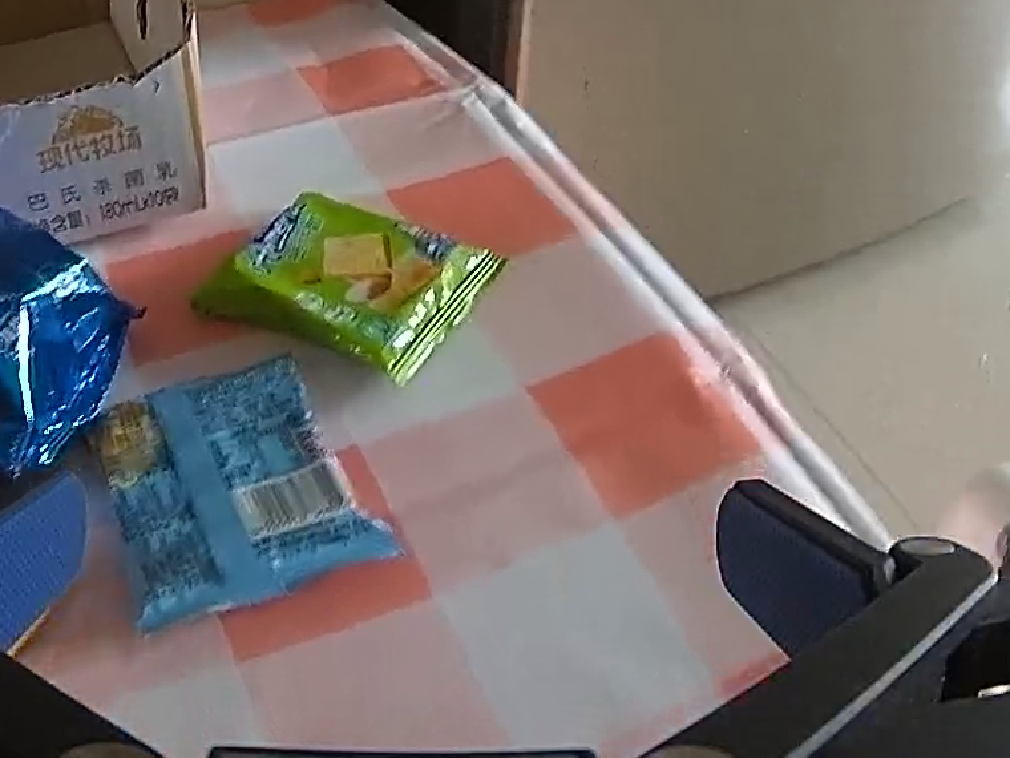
Operator: If the photo were rotated 180 degrees, which side would the cardboard box at x=85, y=103 end up on, right or left?
1) left
2) right
Robot: 2
Operator: Once the photo is flipped top to bottom, which side of the frame holds the cardboard box at x=85, y=103, left or right?
1) left
2) right
Robot: 1
